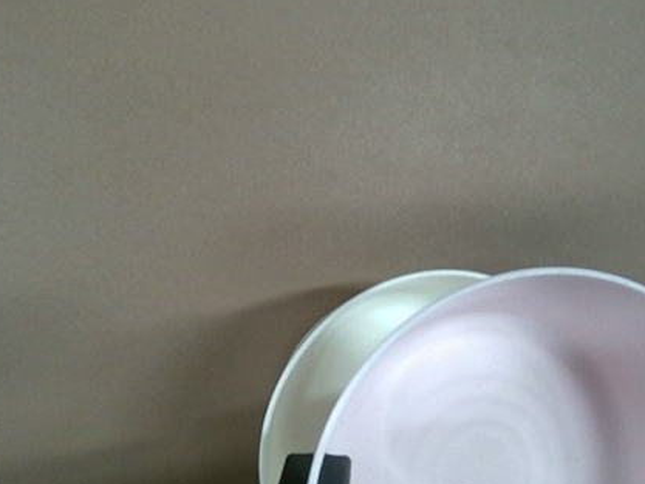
Is the gap between the camera and the white bowl @ [320, 368] smaller than 44cm? Yes or no?
Answer: yes
What's the distance from my viewpoint to the pink bowl @ [568, 452]? Tell me briefly.
Answer: Roughly 20.3cm from the viewpoint.
How far would I have to move to get from the pink bowl @ [568, 452] to the white bowl @ [320, 368] in a straight line? Tell me briefly.
Answer: The distance is about 9.3cm.
When you look at this picture and think about how far things are from the camera, which would you say is nearer, the spot at pixel [48, 189] or the spot at pixel [546, 212]? Tell me briefly.
Answer: The spot at pixel [48, 189], I think.
If I'm looking through this camera, how far away is the spot at pixel [449, 166]? Tell me briefly.
Answer: Its depth is about 23.5cm.
Range to the spot at pixel [110, 11]? Tell me briefly.
Answer: It's about 20.8cm away.
